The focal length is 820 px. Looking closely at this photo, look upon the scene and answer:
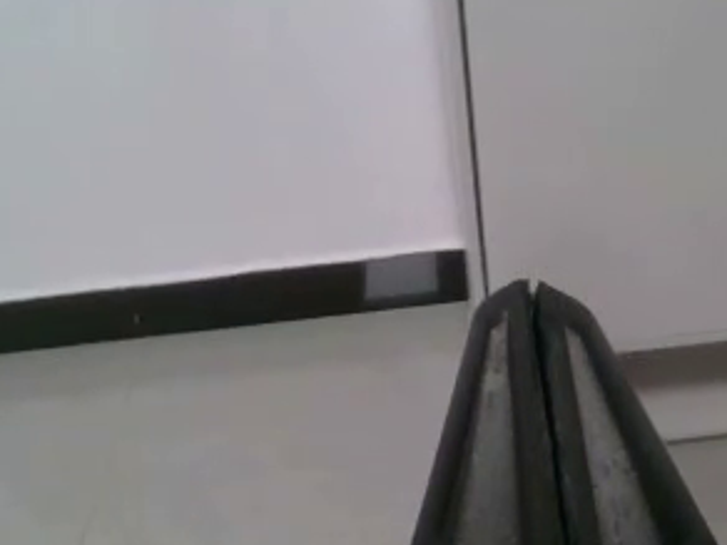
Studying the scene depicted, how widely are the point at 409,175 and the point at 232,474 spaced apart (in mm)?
331

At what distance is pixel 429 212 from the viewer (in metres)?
0.831

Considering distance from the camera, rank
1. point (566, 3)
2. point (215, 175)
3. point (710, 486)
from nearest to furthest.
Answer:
point (566, 3) → point (710, 486) → point (215, 175)

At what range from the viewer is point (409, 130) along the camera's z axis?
779mm

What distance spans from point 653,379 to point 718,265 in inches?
7.21

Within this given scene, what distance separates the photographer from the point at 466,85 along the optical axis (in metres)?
0.492

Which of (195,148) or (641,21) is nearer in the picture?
(641,21)

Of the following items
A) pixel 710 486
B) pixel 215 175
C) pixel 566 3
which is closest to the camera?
pixel 566 3

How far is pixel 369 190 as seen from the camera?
32.17 inches

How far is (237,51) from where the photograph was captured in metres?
0.741

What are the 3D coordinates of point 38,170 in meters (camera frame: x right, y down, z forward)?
(-0.302, -0.094, 0.809)

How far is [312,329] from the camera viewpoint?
883mm

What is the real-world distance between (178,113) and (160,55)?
53 millimetres

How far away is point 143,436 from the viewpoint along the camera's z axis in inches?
31.71

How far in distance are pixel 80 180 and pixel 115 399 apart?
8.61 inches

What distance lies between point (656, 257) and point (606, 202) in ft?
0.213

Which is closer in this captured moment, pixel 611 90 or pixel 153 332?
pixel 611 90

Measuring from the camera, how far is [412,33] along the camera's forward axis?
2.384 feet

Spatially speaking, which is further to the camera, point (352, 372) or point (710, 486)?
point (352, 372)

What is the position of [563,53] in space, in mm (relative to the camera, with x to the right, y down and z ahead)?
(118, -129, 480)

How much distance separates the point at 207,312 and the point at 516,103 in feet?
1.618

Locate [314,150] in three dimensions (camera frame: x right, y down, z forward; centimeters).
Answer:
(-4.5, -11.5, 79.3)

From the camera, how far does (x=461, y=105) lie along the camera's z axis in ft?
1.637
